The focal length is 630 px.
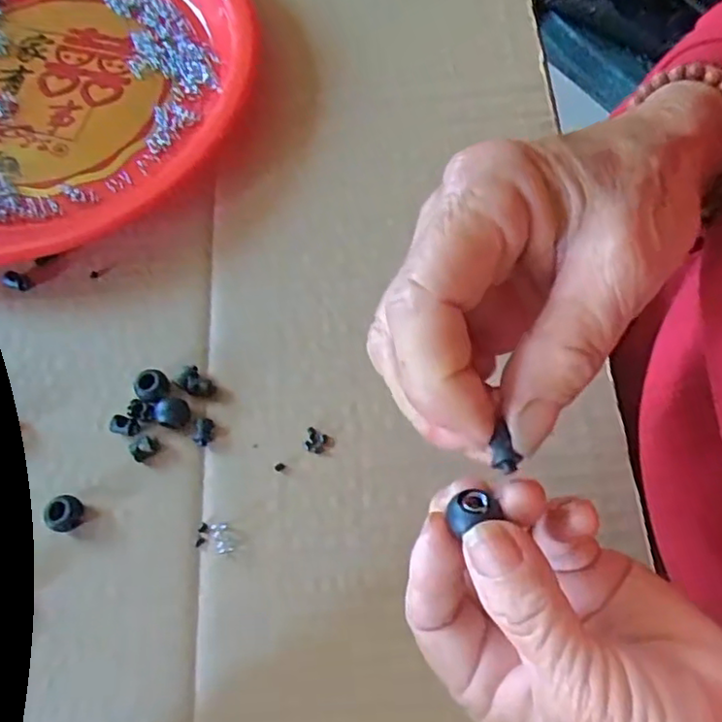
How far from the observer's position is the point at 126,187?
34.6 cm

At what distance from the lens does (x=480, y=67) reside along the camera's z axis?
36.4 centimetres

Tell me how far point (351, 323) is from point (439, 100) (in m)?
0.15

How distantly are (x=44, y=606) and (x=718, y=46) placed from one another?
350 millimetres

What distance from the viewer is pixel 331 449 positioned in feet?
0.95

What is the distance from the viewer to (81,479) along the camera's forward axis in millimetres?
293

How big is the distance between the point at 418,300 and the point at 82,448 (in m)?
0.21

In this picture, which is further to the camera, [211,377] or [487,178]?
[211,377]

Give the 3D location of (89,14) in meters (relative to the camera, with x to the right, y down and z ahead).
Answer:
(-0.169, -0.217, 0.395)

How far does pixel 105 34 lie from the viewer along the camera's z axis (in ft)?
1.27

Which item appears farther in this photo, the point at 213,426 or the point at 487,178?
the point at 213,426

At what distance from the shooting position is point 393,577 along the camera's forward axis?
267mm

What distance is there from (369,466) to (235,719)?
115 millimetres

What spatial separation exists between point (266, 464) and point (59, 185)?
0.20 meters

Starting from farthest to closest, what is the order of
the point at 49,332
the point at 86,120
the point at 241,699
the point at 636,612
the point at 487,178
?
the point at 86,120, the point at 49,332, the point at 241,699, the point at 636,612, the point at 487,178

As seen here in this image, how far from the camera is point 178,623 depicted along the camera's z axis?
0.880 ft

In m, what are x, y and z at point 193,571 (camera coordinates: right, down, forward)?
(-0.073, 0.091, 0.275)

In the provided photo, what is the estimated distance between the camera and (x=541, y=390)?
16.2 centimetres

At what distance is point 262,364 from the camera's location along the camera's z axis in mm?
305

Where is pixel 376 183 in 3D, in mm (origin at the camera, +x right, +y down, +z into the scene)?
(8, -97, 347)

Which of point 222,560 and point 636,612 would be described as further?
point 222,560

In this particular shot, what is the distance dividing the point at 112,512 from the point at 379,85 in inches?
10.50

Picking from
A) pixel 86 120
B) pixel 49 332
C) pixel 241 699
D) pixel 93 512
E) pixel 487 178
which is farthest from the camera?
pixel 86 120
